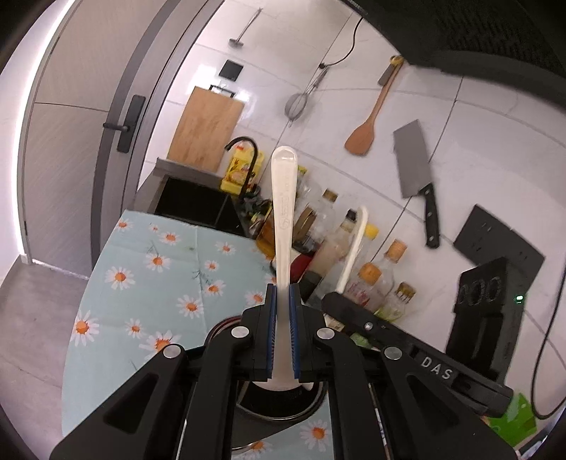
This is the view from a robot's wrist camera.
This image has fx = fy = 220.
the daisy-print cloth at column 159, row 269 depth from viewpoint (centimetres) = 38.9
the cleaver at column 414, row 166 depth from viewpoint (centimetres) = 39.1
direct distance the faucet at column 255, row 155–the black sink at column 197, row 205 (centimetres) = 35.8
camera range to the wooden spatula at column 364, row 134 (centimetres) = 53.5
